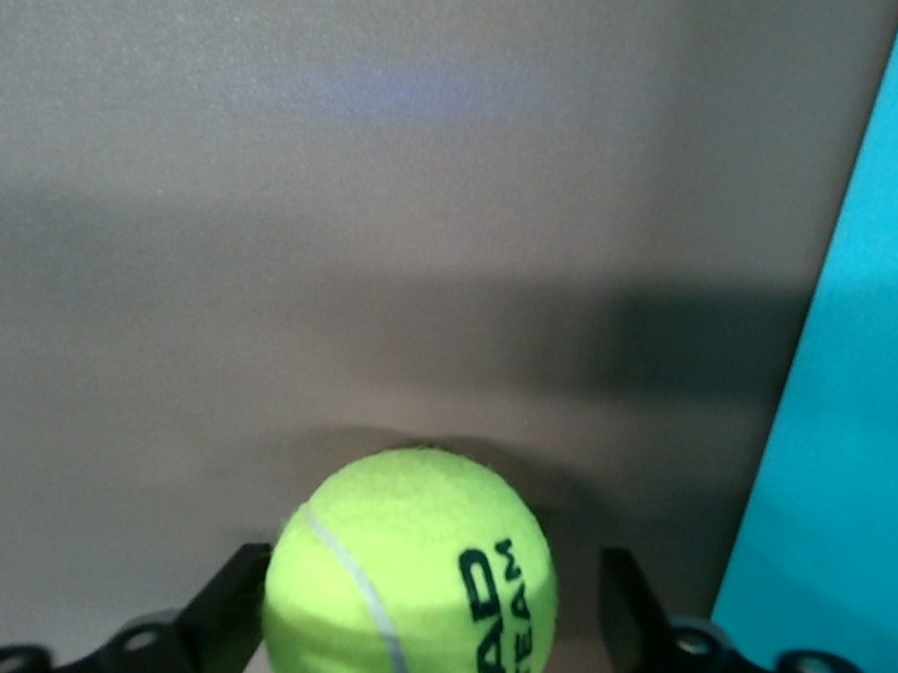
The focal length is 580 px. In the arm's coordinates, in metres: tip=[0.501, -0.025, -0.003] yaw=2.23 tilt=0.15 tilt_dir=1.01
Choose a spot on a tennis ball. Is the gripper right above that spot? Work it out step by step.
Tennis ball: at (410, 584)
Where the gripper would land: (441, 560)
Offset right in the picture ≈ -0.005 m
Offset up in the picture ≈ 0.030 m (measured in the arm's xy plane; from this camera angle, the point appears below the landing spot)
Picture right, in the arm's axes = (cos(yaw), sin(yaw)) = (cos(2.23), sin(2.23)) = (-0.612, 0.790)
Picture up, in the arm's axes = (-sin(yaw), cos(yaw)) = (-0.790, -0.612)
Move = offset right × picture right + offset up × picture up = -0.005 × (-0.612, 0.790) + 0.030 × (-0.790, -0.612) = (-0.021, -0.022) m
New position = tip + move = (0.501, -0.025) + (-0.021, -0.022) = (0.480, -0.047) m
Length of the move = √((-0.021)² + (-0.022)²) = 0.030 m
Lined up (within 0.02 m)? 0.030 ≥ 0.02, so no
